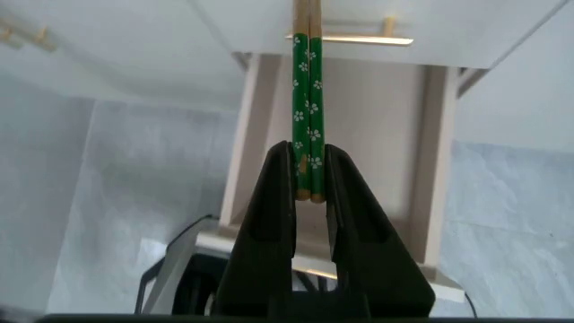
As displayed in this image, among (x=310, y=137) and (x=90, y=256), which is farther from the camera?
(x=90, y=256)

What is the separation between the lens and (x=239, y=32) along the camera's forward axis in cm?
41.0

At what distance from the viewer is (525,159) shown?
87.3 centimetres

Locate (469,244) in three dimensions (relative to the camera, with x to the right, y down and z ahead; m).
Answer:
(0.565, 0.254, 0.887)

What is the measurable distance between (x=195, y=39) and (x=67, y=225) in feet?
3.776

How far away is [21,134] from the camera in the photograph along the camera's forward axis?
955 millimetres

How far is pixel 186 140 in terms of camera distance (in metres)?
1.116

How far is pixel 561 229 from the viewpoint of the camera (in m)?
0.830

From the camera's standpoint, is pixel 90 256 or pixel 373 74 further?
pixel 90 256

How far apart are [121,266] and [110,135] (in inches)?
21.05

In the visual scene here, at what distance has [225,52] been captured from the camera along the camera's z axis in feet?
1.570

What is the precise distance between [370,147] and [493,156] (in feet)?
1.769

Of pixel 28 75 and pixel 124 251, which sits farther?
pixel 124 251

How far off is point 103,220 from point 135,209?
0.165 metres

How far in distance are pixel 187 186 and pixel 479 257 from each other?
3.296ft

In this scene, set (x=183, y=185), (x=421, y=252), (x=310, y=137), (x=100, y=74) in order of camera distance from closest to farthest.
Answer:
(x=310, y=137), (x=421, y=252), (x=100, y=74), (x=183, y=185)

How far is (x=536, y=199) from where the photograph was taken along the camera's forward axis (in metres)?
0.855

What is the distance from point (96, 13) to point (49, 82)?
60.0 cm

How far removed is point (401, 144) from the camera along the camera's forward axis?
1.971 ft

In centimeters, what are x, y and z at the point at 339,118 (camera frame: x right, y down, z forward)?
(11.8, -9.3, 63.7)

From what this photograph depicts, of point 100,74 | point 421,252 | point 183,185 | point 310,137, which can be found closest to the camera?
point 310,137

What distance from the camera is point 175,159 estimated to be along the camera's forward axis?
3.684ft

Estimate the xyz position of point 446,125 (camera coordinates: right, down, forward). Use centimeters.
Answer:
(26.0, -5.9, 46.8)
